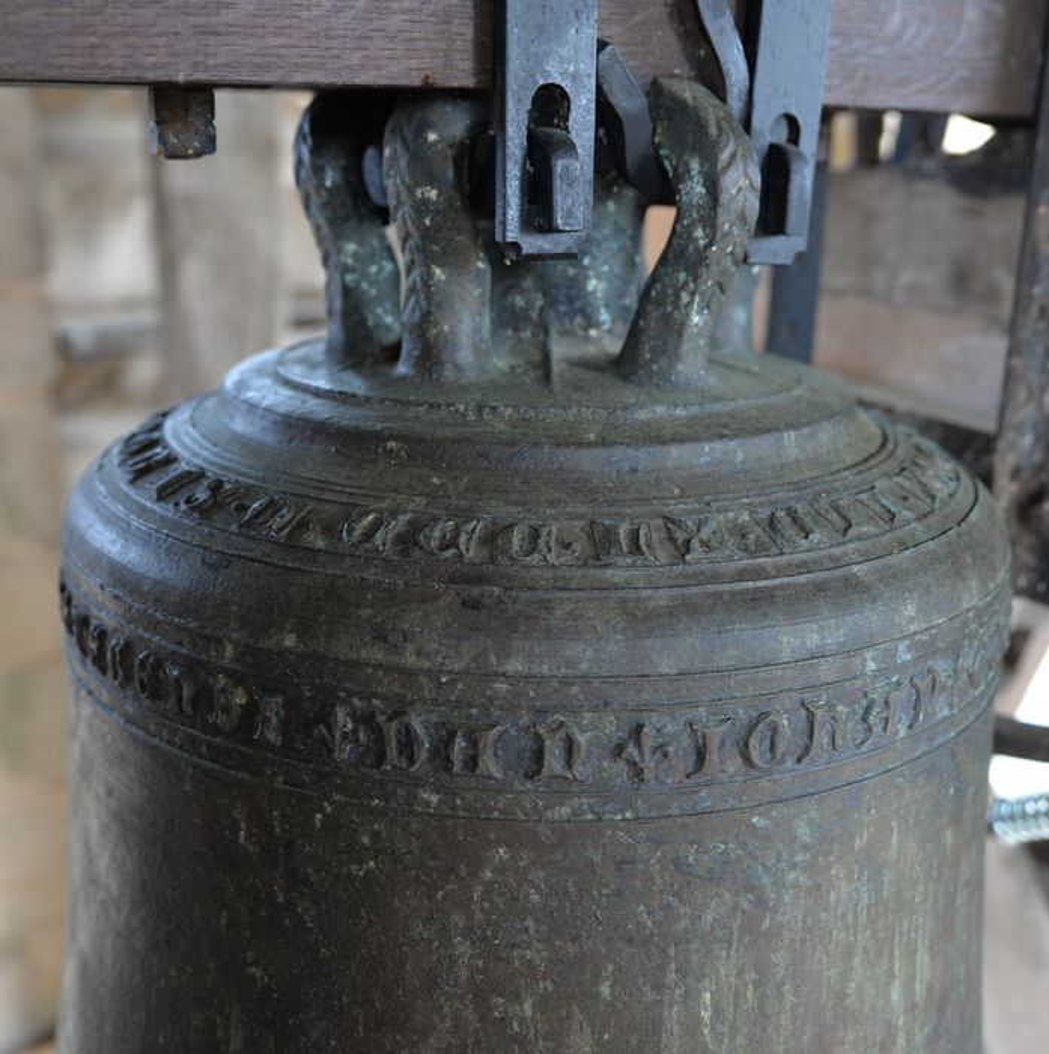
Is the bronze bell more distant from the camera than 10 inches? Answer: Yes.
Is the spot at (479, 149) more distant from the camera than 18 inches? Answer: Yes.
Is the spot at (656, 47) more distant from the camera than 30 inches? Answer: Yes.
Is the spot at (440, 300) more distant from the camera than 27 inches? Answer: Yes.
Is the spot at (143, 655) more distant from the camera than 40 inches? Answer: No.
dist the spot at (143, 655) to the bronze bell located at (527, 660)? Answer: 6.7 inches.
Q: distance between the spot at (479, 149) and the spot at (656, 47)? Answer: 3.5 inches.
